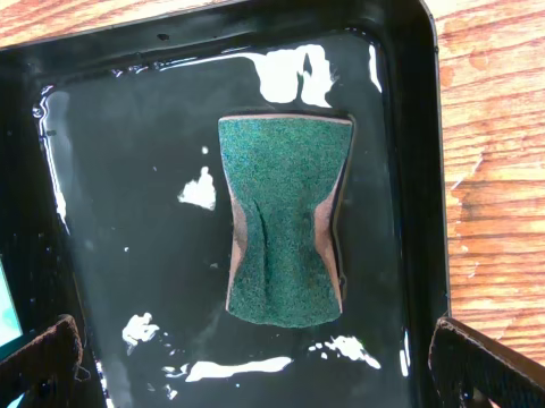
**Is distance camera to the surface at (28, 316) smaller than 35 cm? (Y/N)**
Y.

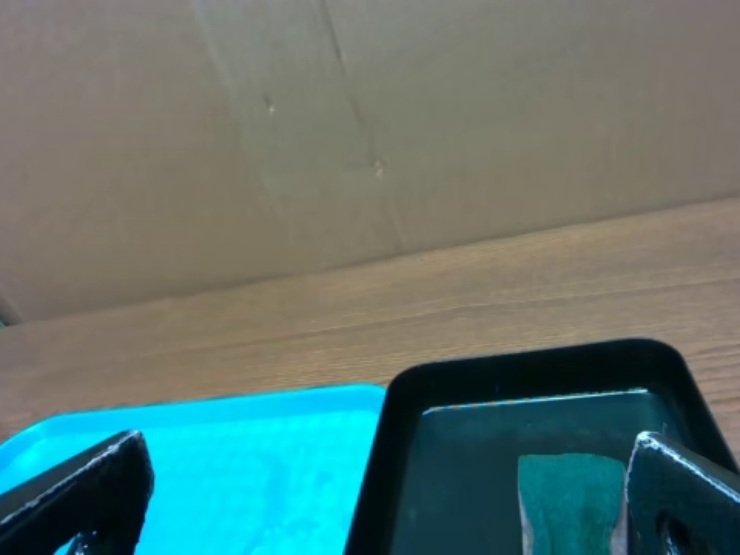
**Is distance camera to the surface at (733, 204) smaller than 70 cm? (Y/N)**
Y.

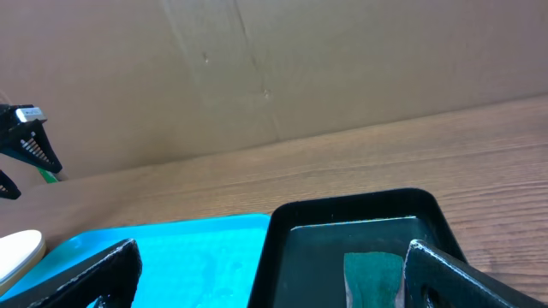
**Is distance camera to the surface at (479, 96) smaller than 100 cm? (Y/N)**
Y.

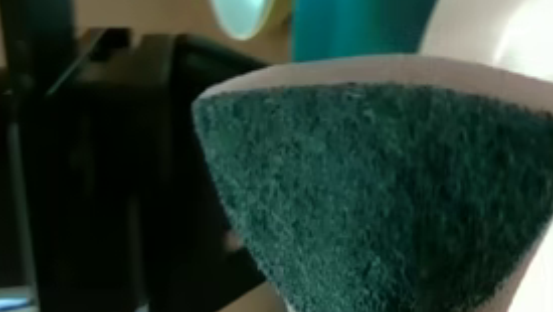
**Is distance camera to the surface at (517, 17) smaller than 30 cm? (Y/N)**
Y.

